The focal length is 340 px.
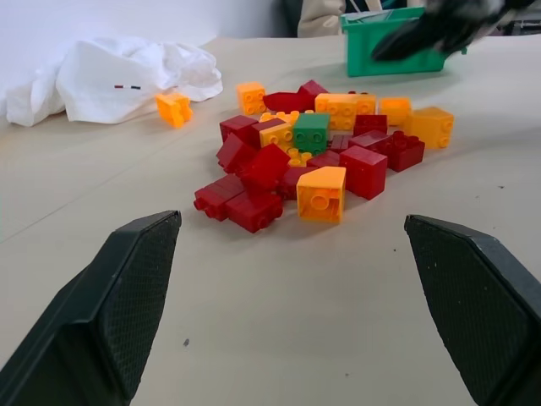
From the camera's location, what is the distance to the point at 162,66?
1.633 feet

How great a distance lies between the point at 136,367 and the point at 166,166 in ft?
0.993

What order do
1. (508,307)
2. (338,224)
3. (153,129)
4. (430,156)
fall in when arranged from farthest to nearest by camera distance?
(153,129) > (430,156) > (338,224) > (508,307)

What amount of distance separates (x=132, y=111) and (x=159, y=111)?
37mm

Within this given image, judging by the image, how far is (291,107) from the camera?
414mm

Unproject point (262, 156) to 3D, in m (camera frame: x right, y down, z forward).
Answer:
(-0.006, -0.037, 0.255)

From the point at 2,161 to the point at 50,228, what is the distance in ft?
0.694

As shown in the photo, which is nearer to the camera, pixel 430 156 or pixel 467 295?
pixel 467 295

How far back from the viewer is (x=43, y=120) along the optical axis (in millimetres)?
514

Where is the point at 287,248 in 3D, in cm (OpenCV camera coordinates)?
(1.2, 3.0, 23.0)

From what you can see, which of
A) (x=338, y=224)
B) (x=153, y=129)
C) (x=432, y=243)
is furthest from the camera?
(x=153, y=129)

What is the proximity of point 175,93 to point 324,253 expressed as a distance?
0.349 meters

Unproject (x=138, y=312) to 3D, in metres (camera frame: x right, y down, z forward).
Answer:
(-0.028, 0.023, 0.069)

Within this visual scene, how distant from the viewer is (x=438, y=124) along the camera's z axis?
1.020 feet

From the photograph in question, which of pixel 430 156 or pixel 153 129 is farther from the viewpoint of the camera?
pixel 153 129

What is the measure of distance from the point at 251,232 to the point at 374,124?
174mm

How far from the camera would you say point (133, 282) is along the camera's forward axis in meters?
0.067

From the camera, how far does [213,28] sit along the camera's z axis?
0.848 m

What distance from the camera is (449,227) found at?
85 mm

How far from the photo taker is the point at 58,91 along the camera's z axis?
47.4cm

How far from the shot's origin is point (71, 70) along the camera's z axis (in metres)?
0.462

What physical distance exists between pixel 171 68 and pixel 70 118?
0.528 feet

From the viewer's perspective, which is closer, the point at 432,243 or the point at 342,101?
the point at 432,243
